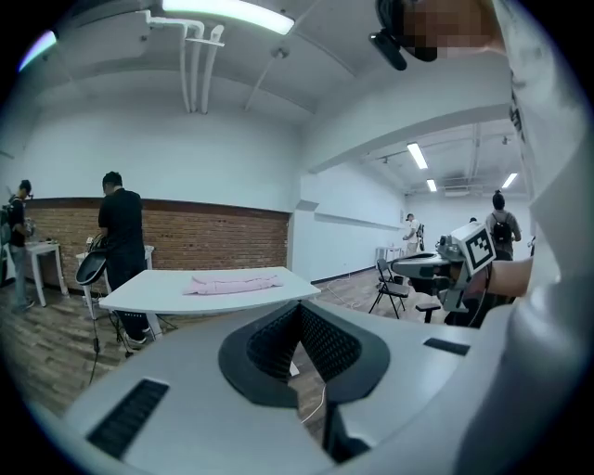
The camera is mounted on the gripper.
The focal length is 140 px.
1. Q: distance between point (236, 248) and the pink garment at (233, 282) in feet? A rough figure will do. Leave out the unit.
5
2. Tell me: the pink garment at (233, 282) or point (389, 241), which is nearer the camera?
pink garment at (233, 282)
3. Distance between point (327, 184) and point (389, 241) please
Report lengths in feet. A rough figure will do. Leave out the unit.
12
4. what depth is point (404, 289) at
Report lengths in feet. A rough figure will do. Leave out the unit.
5
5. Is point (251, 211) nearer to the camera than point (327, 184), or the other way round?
point (251, 211)
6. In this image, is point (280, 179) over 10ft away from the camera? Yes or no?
No.
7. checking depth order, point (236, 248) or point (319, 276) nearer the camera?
point (236, 248)
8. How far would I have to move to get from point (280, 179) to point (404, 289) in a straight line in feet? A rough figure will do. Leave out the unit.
8
